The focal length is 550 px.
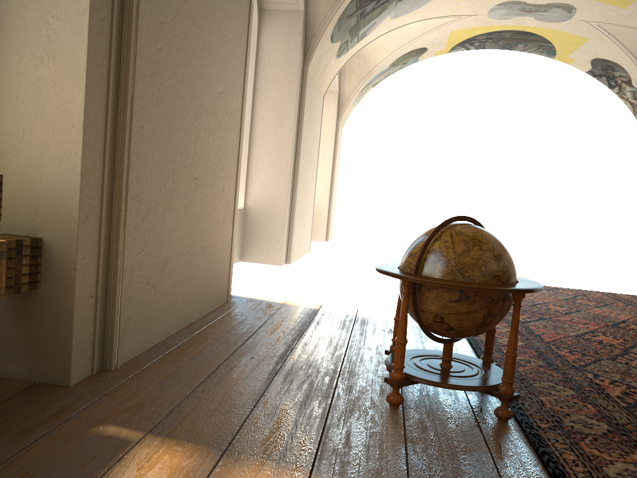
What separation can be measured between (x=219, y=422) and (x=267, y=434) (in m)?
0.34

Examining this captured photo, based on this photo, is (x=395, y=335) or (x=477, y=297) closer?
(x=477, y=297)

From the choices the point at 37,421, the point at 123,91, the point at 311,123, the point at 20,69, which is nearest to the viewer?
the point at 37,421

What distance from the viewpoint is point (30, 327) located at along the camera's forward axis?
3.88 m

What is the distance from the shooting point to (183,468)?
114 inches

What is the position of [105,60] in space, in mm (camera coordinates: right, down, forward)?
(-1508, -1340, 3905)

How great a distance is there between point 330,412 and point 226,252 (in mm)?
3653

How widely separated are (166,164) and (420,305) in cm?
256

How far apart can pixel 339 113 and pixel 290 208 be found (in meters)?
8.60

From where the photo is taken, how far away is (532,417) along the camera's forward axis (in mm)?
4047

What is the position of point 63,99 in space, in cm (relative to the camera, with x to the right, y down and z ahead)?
(-172, -102, 372)

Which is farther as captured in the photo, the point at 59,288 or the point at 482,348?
the point at 482,348

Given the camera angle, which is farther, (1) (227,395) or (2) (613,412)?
(2) (613,412)

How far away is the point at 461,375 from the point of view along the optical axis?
4.18 m

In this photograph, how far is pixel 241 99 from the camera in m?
7.07

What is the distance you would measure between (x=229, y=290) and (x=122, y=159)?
12.7ft

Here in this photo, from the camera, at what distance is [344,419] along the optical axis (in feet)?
12.3

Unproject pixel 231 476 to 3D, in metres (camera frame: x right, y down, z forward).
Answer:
(-0.45, 1.17, 2.86)

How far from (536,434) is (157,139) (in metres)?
3.71

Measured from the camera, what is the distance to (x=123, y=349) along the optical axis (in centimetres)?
445

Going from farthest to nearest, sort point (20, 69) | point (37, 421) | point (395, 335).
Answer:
1. point (395, 335)
2. point (20, 69)
3. point (37, 421)

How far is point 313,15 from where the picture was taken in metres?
11.3

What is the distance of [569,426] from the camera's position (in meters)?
3.93
